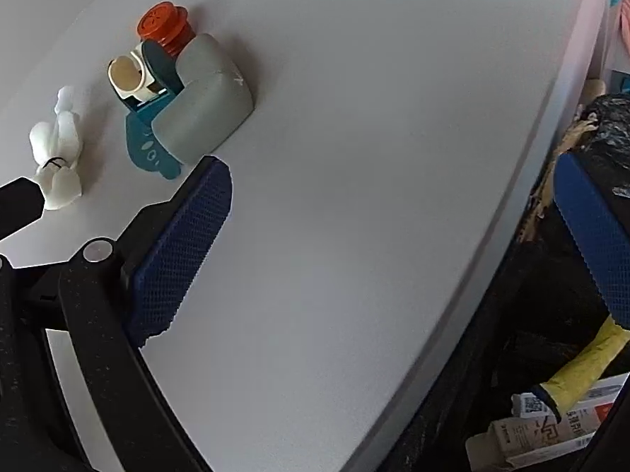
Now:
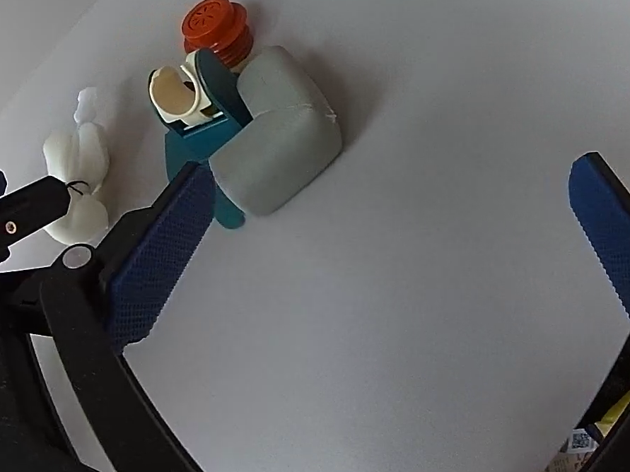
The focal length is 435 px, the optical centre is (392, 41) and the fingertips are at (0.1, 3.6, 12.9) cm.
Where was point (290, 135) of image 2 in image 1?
[209, 97]
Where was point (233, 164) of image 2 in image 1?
[168, 122]
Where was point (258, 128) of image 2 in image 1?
[187, 94]
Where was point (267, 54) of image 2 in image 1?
[196, 39]
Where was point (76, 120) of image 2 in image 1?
[56, 111]
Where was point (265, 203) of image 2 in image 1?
[193, 152]
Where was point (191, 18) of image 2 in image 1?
[144, 20]
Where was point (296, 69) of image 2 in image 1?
[215, 47]
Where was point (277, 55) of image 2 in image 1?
[203, 39]
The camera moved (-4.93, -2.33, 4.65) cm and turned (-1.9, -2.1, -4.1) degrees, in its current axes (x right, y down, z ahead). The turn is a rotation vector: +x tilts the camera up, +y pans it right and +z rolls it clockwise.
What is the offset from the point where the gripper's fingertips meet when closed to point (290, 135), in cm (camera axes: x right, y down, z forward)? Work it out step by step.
In image 1: (209, 97)
Lens distortion: noticeable, but triangulation still works here
Without the rotation = (209, 97) rotated by (1.9, 2.1, 4.1) degrees = (225, 69)
Parallax in y = 69 - 135 = -66 px
Pixels from centre = 69 - 41 = 28 px
Depth = (focal length * move down - pixels from centre * move ahead) / parallax = (435 * (-2.33) - 28 * 4.65) / (-66) = (-1013.55 - 130.2) / (-66) = -1143.75 / (-66) = 17.3 cm
Right of the camera: about -4.2 cm
Down from the camera: about 3.9 cm
From the fingertips = (right, down, depth) - fingertips = (-4.2, 3.9, 17.3) - (0.1, 3.6, 12.9) = (-4.3, 0.3, 4.4) cm
If I closed now, would that point be between the fingertips? no
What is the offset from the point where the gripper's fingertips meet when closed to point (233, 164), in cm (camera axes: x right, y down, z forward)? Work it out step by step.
In image 1: (168, 122)
Lens distortion: noticeable, but triangulation still works here
Without the rotation = (168, 122) rotated by (1.9, 2.1, 4.1) degrees = (184, 91)
Parallax in y = 91 - 164 = -73 px
Pixels from centre = 91 - 41 = 50 px
Depth = (focal length * move down - pixels from centre * move ahead) / parallax = (435 * (-2.33) - 50 * 4.65) / (-73) = (-1013.55 - 232.5) / (-73) = -1246.05 / (-73) = 17.1 cm
Right of the camera: about -6.7 cm
Down from the camera: about 5.2 cm
From the fingertips = (right, down, depth) - fingertips = (-6.7, 5.2, 17.1) - (0.1, 3.6, 12.9) = (-6.8, 1.6, 4.2) cm
If I closed now, would that point be between the fingertips? no
